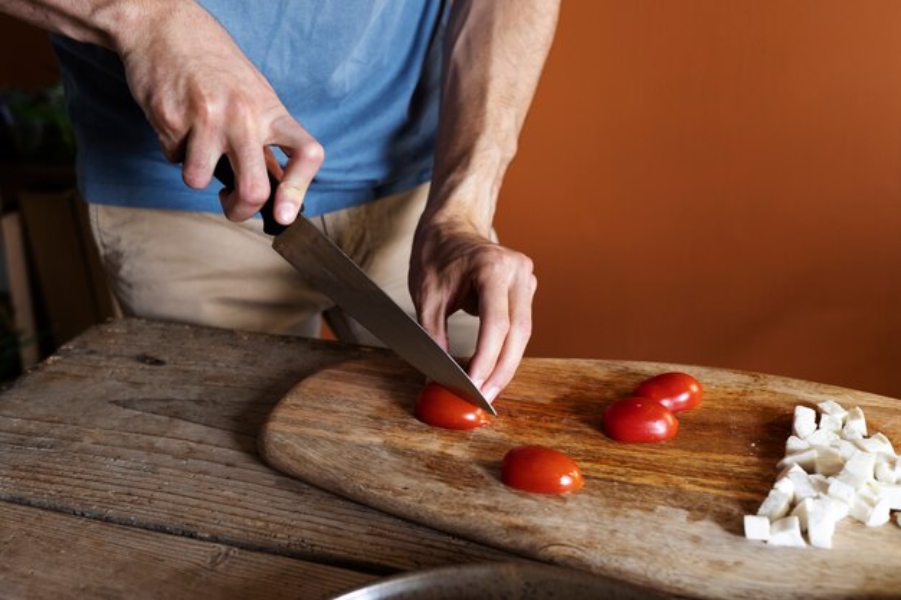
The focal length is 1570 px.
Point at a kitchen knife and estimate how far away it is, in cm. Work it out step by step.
Pixel: (359, 295)
Endpoints: (218, 169), (494, 413)
Apparent span = sqrt((494 - 218)^2 + (413 - 169)^2) = 368 px
Real span ≈ 26.6 cm
Depth = focal length * real span / apparent span = 1570 * 26.6 / 368 = 113.5 cm
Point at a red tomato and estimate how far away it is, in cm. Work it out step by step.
Pixel: (540, 471)
Endpoints: (503, 465), (582, 479)
Apparent span = sqrt((582 - 503)^2 + (479 - 465)^2) = 80 px
Real span ≈ 5.3 cm
Depth = focal length * real span / apparent span = 1570 * 5.3 / 80 = 104.0 cm
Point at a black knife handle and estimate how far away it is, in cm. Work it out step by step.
Pixel: (266, 207)
Endpoints: (219, 158), (285, 228)
Apparent span = sqrt((285 - 219)^2 + (228 - 158)^2) = 96 px
Real span ≈ 6.8 cm
Depth = focal length * real span / apparent span = 1570 * 6.8 / 96 = 111.2 cm
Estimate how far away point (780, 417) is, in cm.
113.4
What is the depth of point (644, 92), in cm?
178.3
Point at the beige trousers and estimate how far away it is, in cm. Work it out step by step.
Pixel: (254, 268)
Endpoints: (101, 259), (475, 320)
Apparent span = sqrt((475 - 101)^2 + (320 - 259)^2) = 379 px
Real span ≈ 33.7 cm
Depth = focal length * real span / apparent span = 1570 * 33.7 / 379 = 139.6 cm
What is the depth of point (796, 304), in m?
1.80
